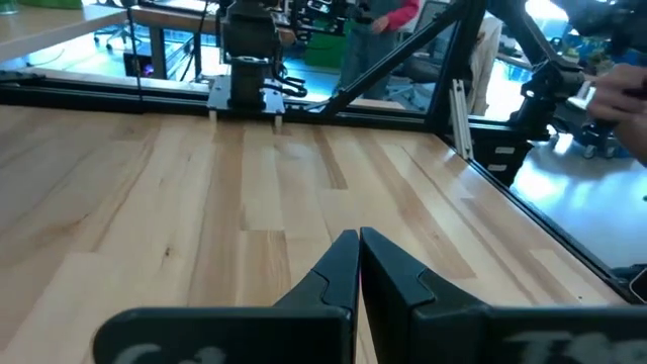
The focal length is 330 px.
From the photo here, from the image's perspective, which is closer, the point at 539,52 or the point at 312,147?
the point at 312,147

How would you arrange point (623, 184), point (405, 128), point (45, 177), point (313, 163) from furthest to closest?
point (623, 184) → point (405, 128) → point (313, 163) → point (45, 177)

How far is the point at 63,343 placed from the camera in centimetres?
19.9

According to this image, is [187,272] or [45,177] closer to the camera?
[187,272]

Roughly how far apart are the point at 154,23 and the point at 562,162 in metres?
3.21

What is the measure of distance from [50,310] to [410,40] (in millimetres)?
561

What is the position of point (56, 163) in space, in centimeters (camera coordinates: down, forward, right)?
(-2.5, 36.0, -30.0)

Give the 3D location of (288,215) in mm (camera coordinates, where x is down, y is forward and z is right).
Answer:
(32, 345, -40)

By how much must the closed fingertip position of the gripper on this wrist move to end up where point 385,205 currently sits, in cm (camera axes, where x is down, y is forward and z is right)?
(0.5, 28.1, 6.0)

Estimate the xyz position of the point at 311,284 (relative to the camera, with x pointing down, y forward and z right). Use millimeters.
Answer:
(20, 67, -3)

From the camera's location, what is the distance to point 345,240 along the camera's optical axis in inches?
3.73

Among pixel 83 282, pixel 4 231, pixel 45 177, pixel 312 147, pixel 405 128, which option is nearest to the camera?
pixel 83 282

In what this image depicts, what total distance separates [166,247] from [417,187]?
1.018ft

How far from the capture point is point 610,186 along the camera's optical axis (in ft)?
8.43

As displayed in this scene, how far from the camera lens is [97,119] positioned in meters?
0.47

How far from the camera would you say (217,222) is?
318 millimetres

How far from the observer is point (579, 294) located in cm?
30.9

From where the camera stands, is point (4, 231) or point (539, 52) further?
point (539, 52)

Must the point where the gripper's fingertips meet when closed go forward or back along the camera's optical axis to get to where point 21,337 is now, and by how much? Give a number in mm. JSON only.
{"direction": "forward", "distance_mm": 89}

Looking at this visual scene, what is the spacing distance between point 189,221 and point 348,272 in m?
0.28

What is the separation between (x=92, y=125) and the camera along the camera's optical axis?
44.8cm

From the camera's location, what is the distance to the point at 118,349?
3.7 centimetres

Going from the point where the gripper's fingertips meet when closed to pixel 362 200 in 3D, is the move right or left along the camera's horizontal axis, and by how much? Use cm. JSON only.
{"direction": "right", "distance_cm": 3.3}

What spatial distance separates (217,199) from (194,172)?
2.57 inches

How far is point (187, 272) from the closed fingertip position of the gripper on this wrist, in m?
0.20

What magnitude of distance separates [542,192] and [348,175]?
232.3 centimetres

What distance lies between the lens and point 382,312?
7.8cm
